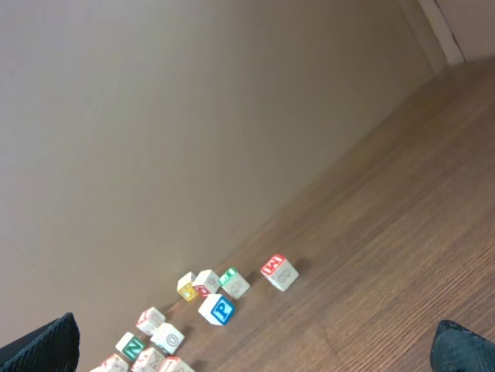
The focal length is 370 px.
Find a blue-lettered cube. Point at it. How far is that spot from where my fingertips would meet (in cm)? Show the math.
Where the fingertips would meet: at (254, 337), depth ≈ 9.5 cm
Blue-lettered cube: at (217, 309), depth ≈ 48.9 cm
Forward = object depth − fingertip depth = 48.9 − 9.5 = 39.4 cm
Right of the fingertips ≈ -5.0 cm
Down from the fingertips ≈ 10.8 cm
Straight-line distance = √(forward² + right² + down²) = √(39.4² + (-5.0)² + 10.8²) = 41.2 cm
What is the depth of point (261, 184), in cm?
63.9
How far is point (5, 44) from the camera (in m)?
0.491
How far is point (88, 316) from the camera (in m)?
0.612
